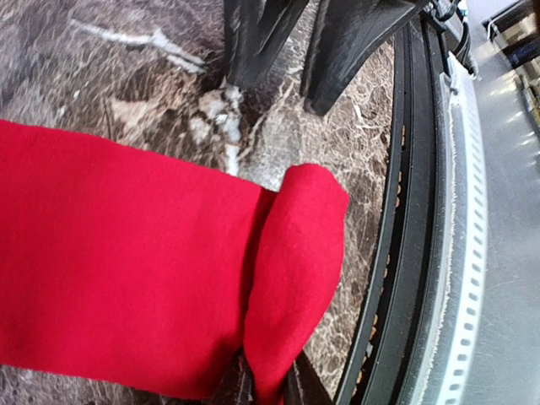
Give the fingertip-relative position of the red sock near (139, 255), gripper frame. Measure in centimeters. Answer in a sentence. I'd say 4 centimetres left, 4 centimetres up and 1 centimetre forward.
